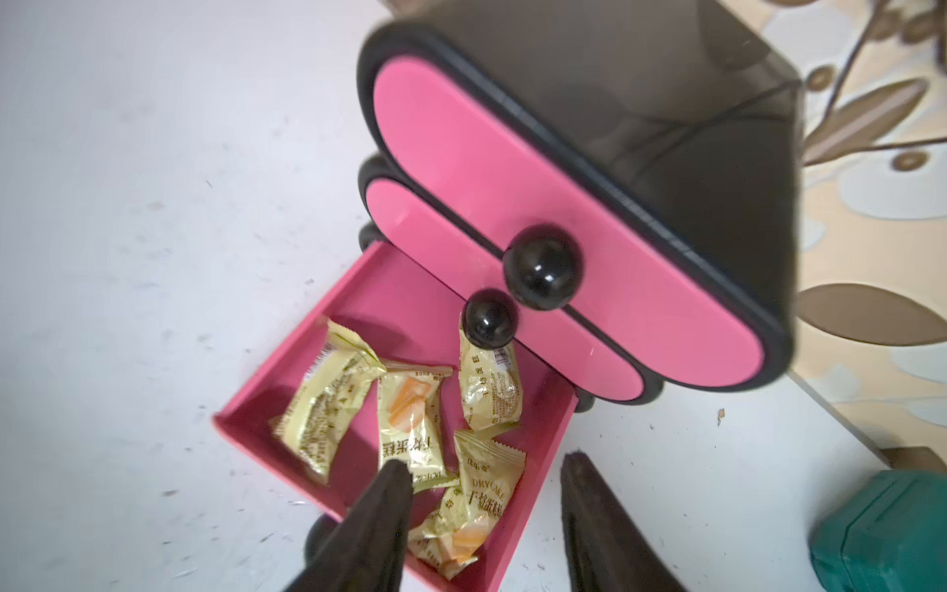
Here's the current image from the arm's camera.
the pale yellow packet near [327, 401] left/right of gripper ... left
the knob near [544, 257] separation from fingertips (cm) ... 6.8
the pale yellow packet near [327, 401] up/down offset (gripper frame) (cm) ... down: 4.9
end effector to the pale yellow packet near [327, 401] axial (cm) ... 7.9
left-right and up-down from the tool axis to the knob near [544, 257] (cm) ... right: 2.1 / up: 4.5
